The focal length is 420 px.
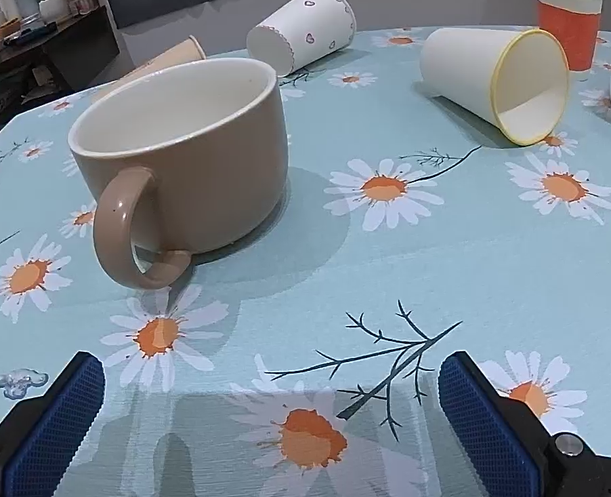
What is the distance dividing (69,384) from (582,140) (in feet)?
1.007

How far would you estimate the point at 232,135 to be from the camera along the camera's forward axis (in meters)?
0.146

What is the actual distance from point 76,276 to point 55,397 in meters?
0.131

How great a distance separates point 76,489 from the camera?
11.3 cm

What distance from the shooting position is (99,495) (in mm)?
112

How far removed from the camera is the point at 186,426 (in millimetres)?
132

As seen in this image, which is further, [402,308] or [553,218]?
[553,218]

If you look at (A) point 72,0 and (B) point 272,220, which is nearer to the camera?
(B) point 272,220

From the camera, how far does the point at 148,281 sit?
0.143 m

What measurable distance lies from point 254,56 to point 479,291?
0.989ft

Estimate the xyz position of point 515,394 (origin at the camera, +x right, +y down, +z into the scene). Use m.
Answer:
(0.073, 0.050, 0.125)

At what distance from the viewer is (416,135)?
254mm

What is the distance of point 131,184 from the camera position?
13.3cm

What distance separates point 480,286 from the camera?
6.35 inches

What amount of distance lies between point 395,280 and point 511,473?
0.347ft

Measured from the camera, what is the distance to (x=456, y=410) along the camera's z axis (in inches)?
4.01

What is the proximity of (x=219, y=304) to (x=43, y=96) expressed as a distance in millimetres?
799

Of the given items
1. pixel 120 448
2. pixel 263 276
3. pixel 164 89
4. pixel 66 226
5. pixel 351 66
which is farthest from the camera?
pixel 351 66

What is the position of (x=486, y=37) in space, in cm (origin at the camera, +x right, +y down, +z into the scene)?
(11.3, -12.7, 21.5)

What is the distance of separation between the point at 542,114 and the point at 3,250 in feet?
1.211

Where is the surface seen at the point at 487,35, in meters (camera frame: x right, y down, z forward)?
(0.114, -0.129, 0.216)

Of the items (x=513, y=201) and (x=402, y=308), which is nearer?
(x=402, y=308)

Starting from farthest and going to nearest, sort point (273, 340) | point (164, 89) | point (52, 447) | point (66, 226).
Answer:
point (66, 226)
point (164, 89)
point (273, 340)
point (52, 447)
